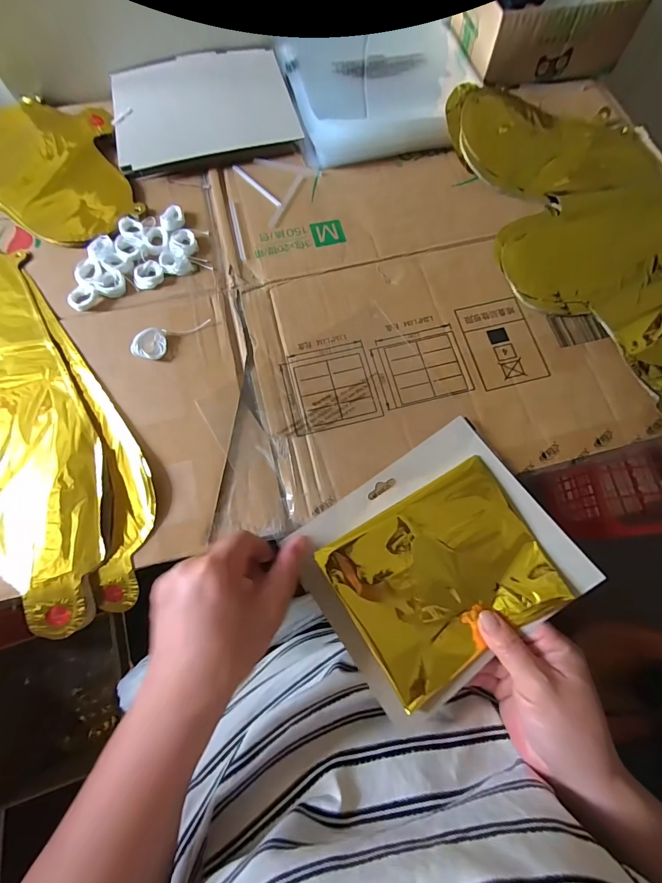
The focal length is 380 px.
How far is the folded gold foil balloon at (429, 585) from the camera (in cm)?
29.4
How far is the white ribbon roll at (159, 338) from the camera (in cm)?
35.4
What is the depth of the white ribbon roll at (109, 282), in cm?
37.6
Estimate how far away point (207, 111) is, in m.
0.451
